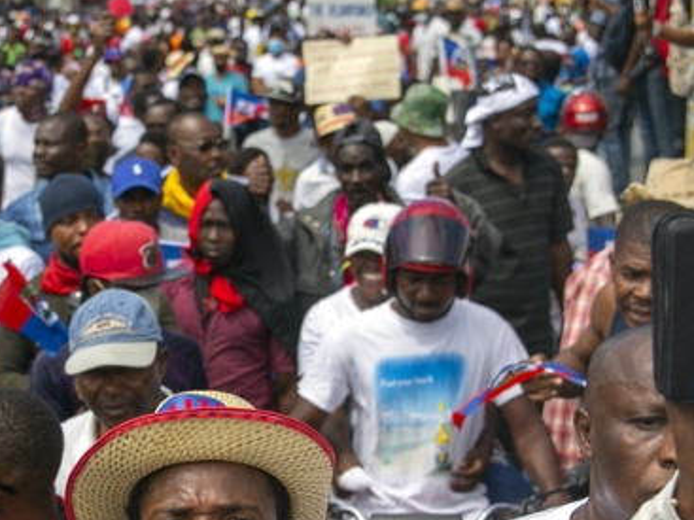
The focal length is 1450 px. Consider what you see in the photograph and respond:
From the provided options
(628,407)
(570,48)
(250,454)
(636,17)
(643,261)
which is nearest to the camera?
(250,454)

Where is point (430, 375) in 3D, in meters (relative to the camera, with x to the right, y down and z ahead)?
(0.26, 0.36, 4.58)

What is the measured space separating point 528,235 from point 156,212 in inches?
70.1

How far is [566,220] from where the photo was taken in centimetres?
707

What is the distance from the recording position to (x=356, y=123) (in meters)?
7.51

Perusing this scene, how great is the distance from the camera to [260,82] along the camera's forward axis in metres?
15.7

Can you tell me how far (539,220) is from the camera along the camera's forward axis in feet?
22.7

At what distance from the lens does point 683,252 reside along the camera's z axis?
1.74 m

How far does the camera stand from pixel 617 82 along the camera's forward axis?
13575 millimetres

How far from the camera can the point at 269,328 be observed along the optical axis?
5.65 meters

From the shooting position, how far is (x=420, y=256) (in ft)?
15.0

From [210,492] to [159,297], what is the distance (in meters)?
3.24

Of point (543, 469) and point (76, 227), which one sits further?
point (76, 227)

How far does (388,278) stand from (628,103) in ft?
30.5

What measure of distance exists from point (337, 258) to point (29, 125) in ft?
15.1

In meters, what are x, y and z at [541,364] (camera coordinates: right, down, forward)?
(0.54, 0.29, 4.09)

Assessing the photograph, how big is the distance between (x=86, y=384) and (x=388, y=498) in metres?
1.06

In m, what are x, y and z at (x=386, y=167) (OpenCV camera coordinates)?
(0.18, -0.43, 6.92)

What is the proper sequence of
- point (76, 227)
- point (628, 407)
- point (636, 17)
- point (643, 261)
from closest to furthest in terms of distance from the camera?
1. point (628, 407)
2. point (643, 261)
3. point (76, 227)
4. point (636, 17)

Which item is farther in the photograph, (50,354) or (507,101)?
(507,101)

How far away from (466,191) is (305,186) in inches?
59.3

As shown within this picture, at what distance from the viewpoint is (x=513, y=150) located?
22.9ft

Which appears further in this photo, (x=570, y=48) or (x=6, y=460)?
(x=570, y=48)
